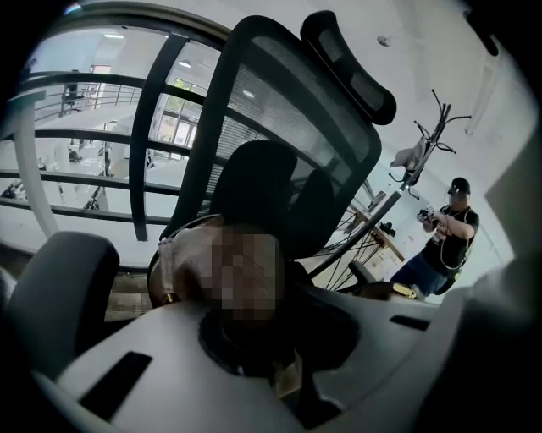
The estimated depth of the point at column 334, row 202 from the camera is 35 cm.
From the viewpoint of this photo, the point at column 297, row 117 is 21 cm away.
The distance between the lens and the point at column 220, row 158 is 19 cm.
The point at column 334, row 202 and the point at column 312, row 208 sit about 8 cm from each other.
